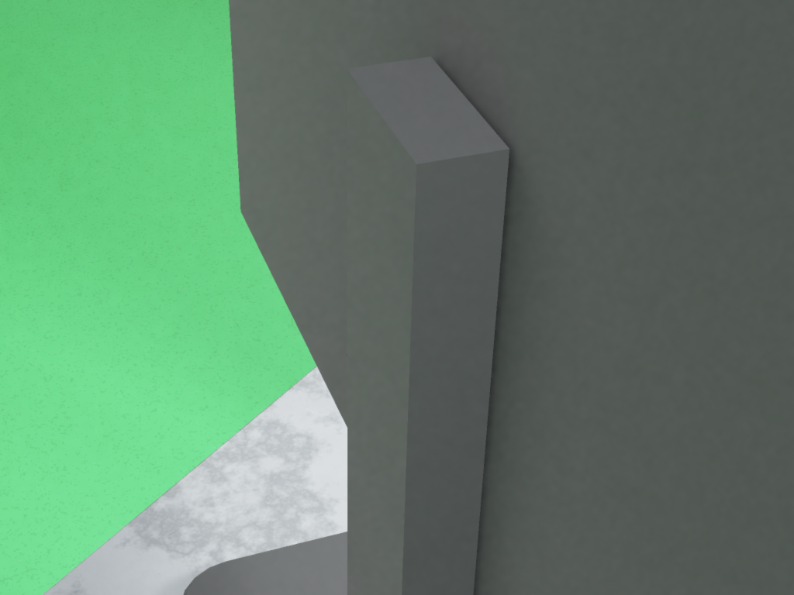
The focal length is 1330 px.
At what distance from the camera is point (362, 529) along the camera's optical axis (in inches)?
17.85

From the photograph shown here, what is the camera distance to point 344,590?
56.8cm

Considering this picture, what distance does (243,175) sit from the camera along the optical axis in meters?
0.670

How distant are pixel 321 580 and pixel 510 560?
193 mm

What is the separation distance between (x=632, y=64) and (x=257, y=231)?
41.2cm

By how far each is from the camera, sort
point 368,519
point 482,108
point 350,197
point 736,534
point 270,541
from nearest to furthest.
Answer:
1. point 736,534
2. point 482,108
3. point 350,197
4. point 368,519
5. point 270,541

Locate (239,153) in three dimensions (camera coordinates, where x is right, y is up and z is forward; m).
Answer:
(-0.079, 0.072, 0.669)

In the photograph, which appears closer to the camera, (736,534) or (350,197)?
(736,534)

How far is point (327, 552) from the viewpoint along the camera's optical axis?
586 millimetres

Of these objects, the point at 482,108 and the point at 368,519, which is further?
the point at 368,519

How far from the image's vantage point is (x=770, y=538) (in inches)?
9.96

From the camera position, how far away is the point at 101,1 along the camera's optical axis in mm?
2628

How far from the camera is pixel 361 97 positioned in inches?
14.20

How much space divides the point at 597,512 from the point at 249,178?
36.9 centimetres

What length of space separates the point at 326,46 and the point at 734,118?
0.869ft

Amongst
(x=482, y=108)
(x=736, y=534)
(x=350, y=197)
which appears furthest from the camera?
(x=350, y=197)

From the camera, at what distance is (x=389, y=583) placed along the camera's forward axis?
432 millimetres

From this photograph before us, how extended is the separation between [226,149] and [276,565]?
1643mm

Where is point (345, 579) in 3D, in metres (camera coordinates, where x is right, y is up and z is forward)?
(-0.022, -0.122, 0.573)

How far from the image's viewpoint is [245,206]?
68.1 cm

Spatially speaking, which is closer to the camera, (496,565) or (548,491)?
(548,491)

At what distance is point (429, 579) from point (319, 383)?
0.284 meters

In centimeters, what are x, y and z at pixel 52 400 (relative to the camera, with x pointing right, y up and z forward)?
(-42.8, -12.9, 165.3)
